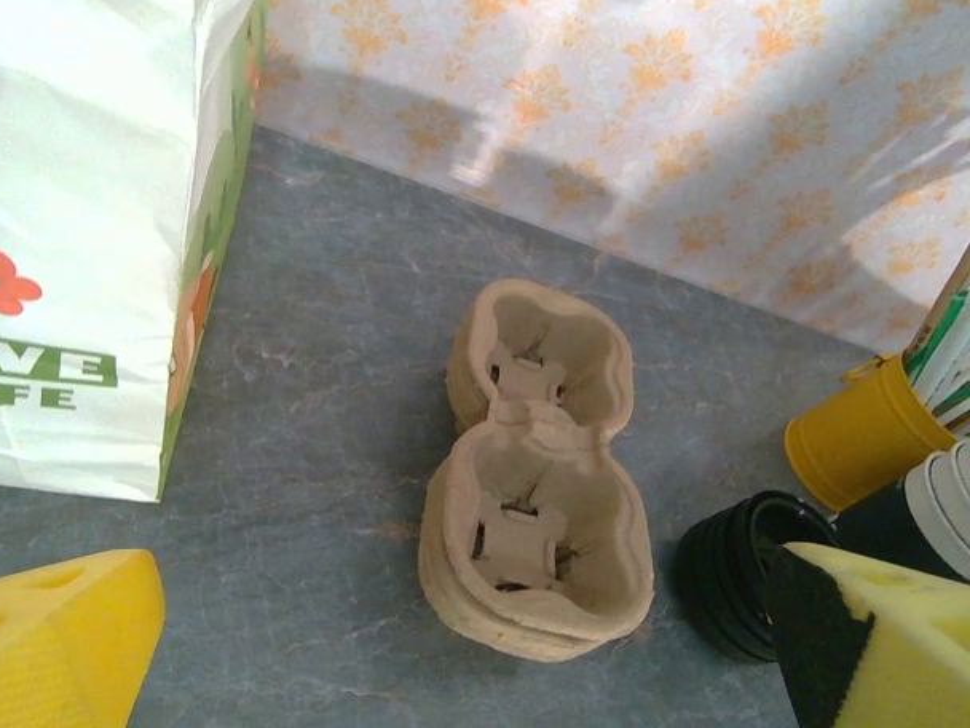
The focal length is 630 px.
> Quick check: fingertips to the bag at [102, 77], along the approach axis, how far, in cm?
Still 7.4 centimetres.
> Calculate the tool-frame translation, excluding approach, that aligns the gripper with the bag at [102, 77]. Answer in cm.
Shift 7.7 centimetres left and 6.6 centimetres up.
